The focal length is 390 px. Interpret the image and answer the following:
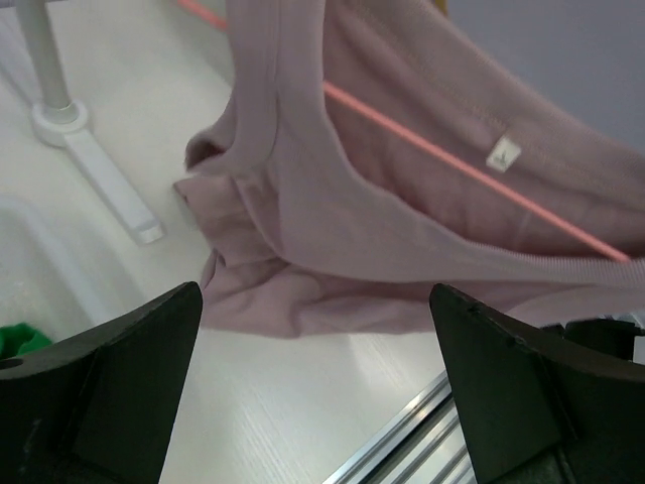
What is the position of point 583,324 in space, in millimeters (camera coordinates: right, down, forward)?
(297, 90, 446)

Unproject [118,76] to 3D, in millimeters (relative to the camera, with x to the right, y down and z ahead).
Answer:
(-277, -228, 523)

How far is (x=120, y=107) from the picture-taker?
0.505m

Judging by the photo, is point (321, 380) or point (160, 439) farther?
point (321, 380)

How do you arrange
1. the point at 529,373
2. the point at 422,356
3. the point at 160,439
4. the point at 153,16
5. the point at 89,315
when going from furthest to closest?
the point at 153,16
the point at 422,356
the point at 89,315
the point at 160,439
the point at 529,373

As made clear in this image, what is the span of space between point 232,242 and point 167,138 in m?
0.179

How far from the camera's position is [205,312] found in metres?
0.418

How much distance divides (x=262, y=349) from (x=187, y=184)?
0.715ft

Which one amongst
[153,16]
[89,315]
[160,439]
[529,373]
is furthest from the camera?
[153,16]

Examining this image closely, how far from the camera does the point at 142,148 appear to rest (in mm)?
491

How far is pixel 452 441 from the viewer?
1.533ft

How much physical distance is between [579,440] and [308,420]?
39.4 cm

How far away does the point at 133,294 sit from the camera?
1.378 feet

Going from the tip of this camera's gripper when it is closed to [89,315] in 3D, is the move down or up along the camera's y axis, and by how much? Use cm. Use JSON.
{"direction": "down", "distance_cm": 3.6}

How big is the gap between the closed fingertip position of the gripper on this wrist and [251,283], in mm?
293

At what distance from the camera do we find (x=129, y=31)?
559mm

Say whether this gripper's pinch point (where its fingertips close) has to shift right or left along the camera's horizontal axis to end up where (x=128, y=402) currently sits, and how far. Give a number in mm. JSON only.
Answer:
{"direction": "left", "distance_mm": 46}

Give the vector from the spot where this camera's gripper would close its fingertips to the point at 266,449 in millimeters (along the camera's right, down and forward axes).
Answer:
(-57, 190, 252)

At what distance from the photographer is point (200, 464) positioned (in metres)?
0.377

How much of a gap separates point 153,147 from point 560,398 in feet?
1.709

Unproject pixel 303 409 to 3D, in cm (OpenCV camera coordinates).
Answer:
(-2.2, 17.9, 42.8)

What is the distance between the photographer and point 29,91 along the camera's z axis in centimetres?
46.0

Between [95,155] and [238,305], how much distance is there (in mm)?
240

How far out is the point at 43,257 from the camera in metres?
0.325

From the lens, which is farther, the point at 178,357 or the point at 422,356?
the point at 422,356

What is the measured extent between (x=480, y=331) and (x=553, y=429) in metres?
0.036

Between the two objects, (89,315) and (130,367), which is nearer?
(130,367)
